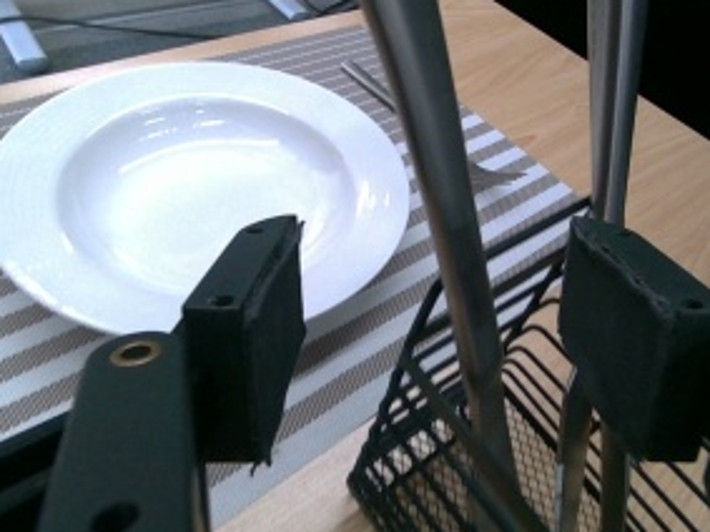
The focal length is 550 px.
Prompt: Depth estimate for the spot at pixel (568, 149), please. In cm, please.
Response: Around 40.8 cm.

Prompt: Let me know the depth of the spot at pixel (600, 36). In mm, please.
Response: Around 120 mm.

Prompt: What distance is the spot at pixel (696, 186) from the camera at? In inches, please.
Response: Around 15.7 in.

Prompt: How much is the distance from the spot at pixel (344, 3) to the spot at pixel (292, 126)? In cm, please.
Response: Around 176.2 cm.

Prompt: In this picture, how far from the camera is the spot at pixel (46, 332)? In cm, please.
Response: Around 26.2 cm.

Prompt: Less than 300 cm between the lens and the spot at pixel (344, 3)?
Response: Yes.

